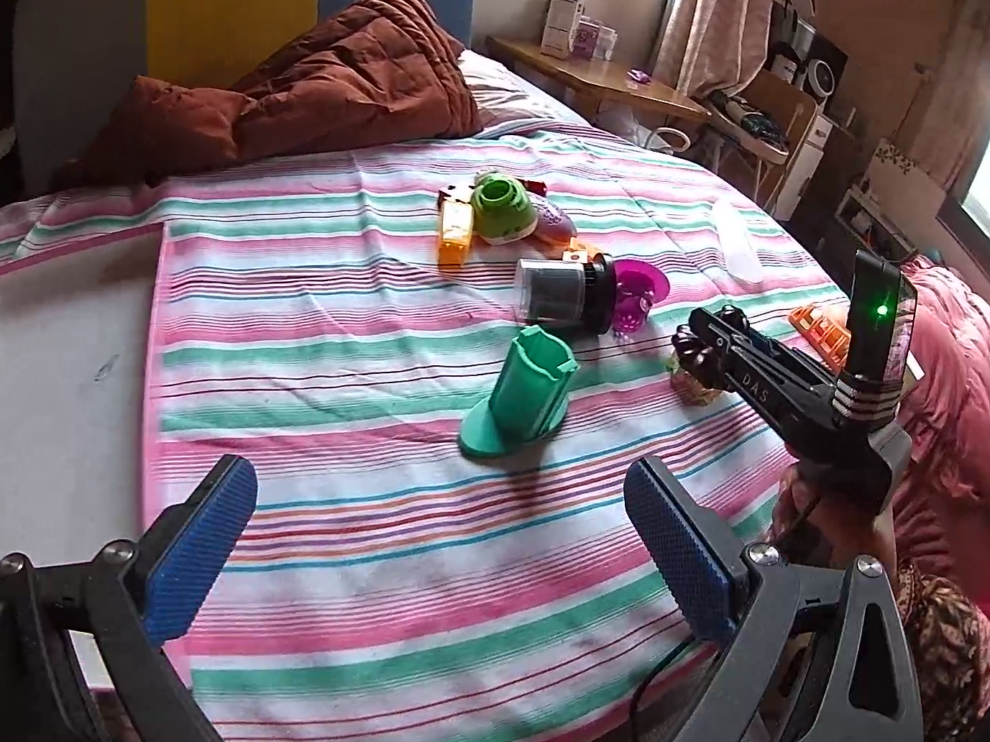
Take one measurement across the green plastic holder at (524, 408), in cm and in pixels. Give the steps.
Actual span ~ 7.0 cm
Edge pixels: (489, 456), (562, 341)
Span in pixels = sqrt((562 - 489)**2 + (456 - 341)**2) = 136 px
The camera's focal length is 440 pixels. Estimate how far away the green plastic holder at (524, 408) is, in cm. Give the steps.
Depth = focal length * actual span / span in pixels = 440 * 7.0 / 136 = 22.6 cm
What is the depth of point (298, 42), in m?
0.571
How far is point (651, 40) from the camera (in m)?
1.333
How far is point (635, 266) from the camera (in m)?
0.311
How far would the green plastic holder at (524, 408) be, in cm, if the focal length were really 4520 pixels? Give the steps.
Depth = focal length * actual span / span in pixels = 4520 * 7.0 / 136 = 232.6 cm
